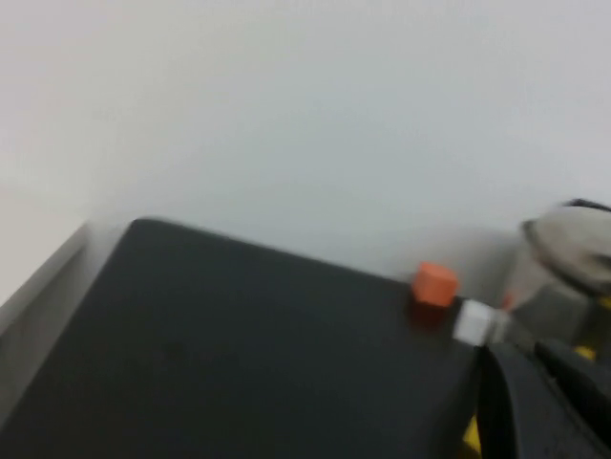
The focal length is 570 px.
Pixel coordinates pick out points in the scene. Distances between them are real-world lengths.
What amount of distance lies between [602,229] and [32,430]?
0.516m

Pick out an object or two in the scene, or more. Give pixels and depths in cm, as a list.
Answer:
- pot (563, 277): 52.8 cm

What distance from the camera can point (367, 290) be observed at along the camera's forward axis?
680mm

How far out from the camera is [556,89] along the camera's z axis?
2.117 feet

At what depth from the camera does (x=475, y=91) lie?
2.125 feet

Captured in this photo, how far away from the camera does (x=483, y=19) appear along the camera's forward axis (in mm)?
617

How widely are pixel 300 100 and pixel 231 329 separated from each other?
0.912 feet

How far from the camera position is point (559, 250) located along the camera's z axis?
0.540 metres

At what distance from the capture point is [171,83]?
2.123ft

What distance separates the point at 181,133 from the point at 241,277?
0.186 m

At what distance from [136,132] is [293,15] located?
0.222 meters

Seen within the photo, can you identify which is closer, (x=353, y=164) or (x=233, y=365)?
(x=233, y=365)

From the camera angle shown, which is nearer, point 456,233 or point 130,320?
point 130,320

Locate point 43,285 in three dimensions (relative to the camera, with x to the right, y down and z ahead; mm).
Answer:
(-283, 53, 637)

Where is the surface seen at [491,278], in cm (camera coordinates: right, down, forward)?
(24.2, 5.3, 74.0)

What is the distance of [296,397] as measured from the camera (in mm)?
456

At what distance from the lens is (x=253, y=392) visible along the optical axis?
17.63 inches
